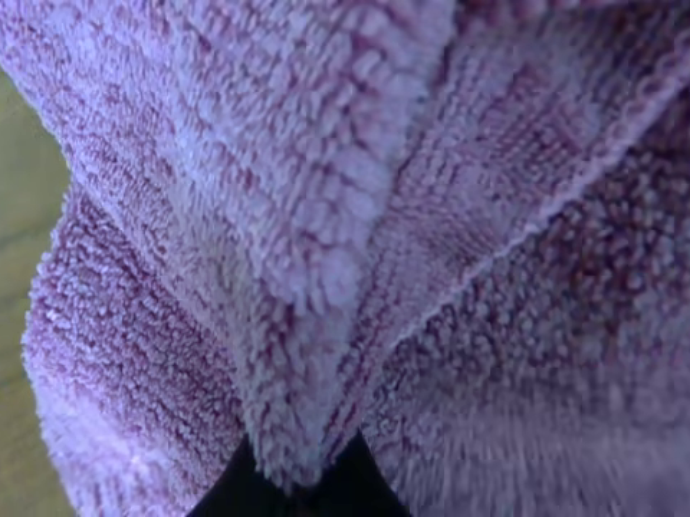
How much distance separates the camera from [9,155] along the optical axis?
161 mm

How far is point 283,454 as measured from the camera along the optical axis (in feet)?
0.228

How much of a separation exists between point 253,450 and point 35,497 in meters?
0.126

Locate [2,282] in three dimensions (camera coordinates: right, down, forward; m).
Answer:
(-0.123, 0.009, 0.156)

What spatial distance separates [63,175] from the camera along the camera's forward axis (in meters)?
0.154

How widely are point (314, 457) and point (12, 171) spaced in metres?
0.160

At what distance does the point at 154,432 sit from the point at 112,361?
21mm

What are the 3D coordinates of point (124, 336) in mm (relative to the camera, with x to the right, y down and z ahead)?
(-55, 20, 112)

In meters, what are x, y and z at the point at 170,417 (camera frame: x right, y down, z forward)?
(-0.042, 0.038, 0.109)

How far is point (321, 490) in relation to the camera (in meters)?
0.063

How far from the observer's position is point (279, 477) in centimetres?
6.8

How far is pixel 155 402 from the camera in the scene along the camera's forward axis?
10.9cm

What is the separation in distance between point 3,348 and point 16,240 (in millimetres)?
38

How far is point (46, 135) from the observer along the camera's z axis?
6.19 inches

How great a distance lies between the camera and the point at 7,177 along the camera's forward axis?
16.0cm

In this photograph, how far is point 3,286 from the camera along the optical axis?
155mm
